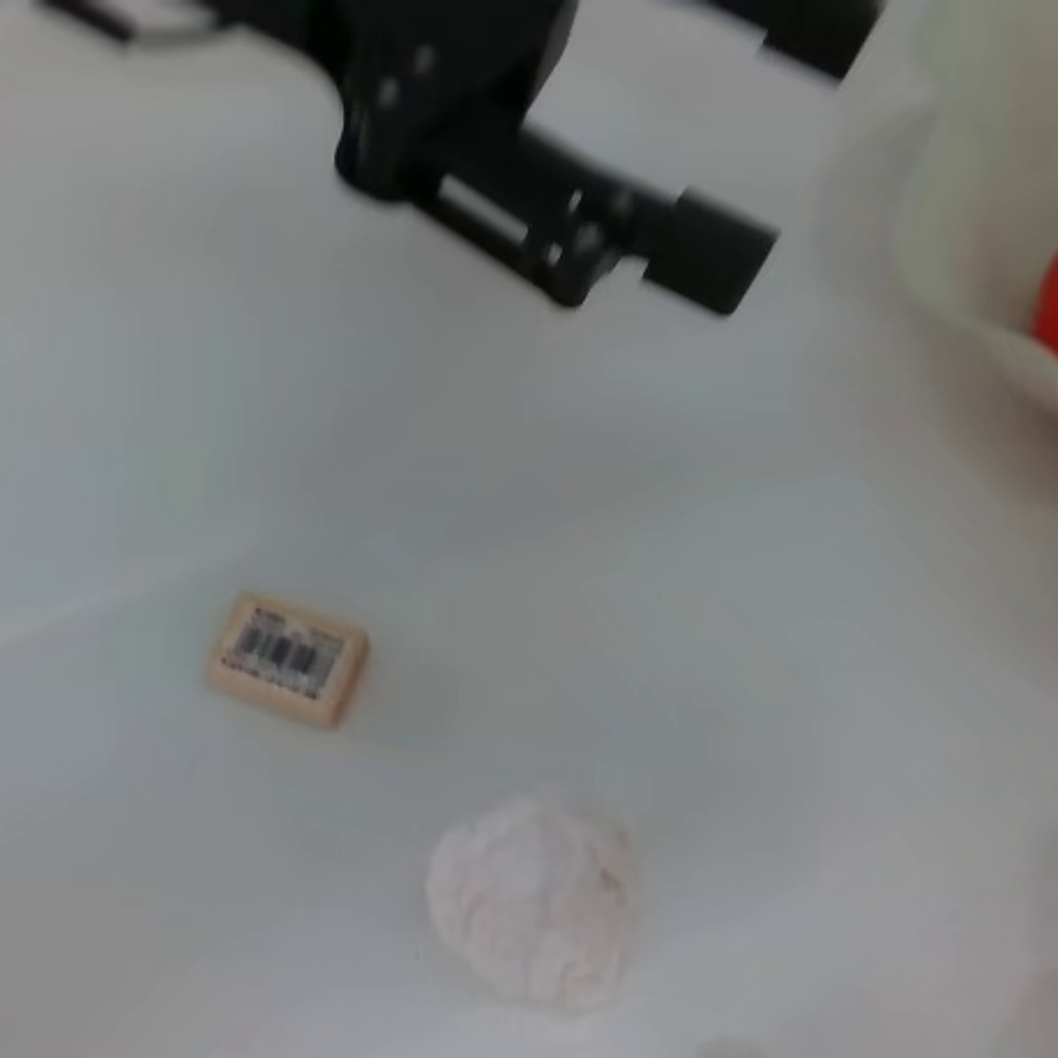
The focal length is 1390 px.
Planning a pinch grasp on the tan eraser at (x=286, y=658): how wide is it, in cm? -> around 3 centimetres
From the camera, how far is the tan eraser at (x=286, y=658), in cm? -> around 31 centimetres
